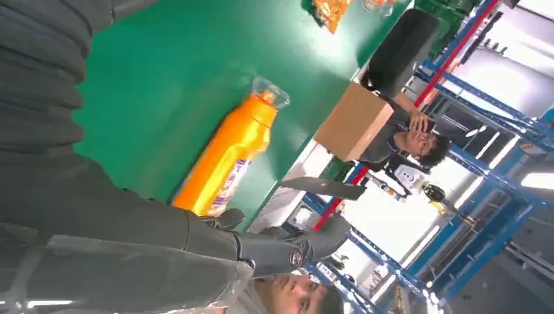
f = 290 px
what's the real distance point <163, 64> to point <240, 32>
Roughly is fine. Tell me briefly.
Estimated: 11 cm.
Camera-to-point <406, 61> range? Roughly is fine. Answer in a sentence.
It's 83 cm away.
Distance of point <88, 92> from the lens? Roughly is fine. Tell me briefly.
23 cm.
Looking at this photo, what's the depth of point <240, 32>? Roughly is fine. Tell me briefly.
34 cm or so.
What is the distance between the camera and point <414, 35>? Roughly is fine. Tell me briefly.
81 cm from the camera.
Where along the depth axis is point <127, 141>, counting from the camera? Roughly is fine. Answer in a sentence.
The depth is 30 cm.
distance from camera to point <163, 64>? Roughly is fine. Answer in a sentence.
It's about 27 cm away.
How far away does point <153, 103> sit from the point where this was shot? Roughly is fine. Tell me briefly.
About 30 cm from the camera.
